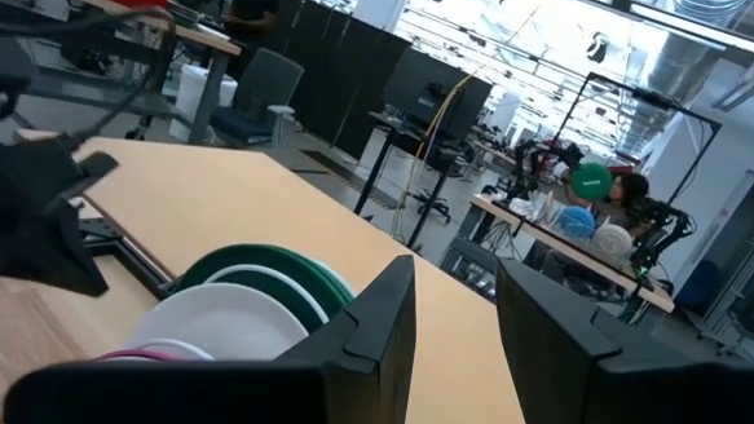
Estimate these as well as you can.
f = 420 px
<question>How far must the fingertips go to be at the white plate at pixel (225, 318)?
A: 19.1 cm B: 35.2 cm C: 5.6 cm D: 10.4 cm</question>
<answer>B</answer>
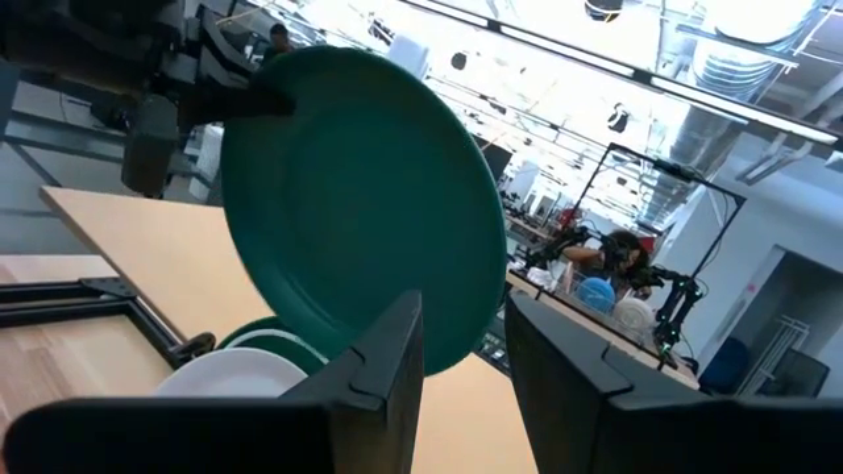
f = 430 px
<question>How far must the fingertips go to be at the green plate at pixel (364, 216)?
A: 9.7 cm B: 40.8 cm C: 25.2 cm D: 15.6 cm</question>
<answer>C</answer>
